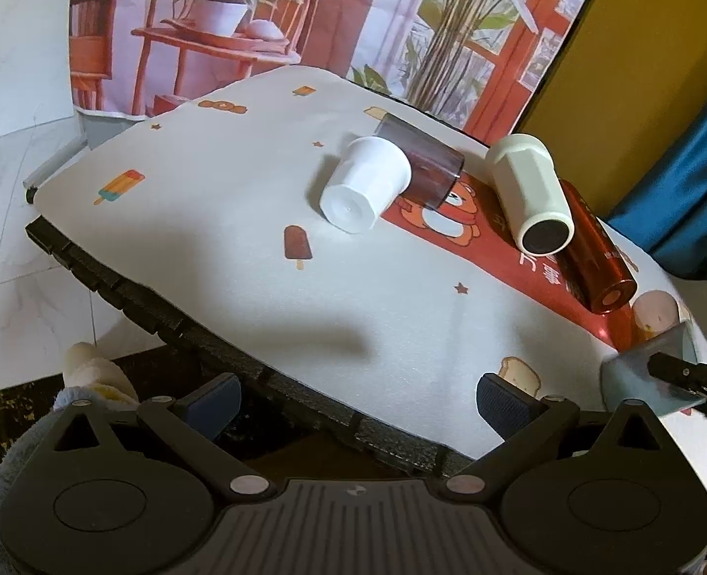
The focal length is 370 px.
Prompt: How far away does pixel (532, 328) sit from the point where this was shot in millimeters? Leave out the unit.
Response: 302

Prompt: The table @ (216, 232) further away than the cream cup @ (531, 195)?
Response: no

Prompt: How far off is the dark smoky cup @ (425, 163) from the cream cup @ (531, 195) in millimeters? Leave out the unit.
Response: 123

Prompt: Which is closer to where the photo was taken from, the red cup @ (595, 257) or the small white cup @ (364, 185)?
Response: small white cup

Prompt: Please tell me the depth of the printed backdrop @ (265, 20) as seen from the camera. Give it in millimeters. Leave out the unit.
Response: 619

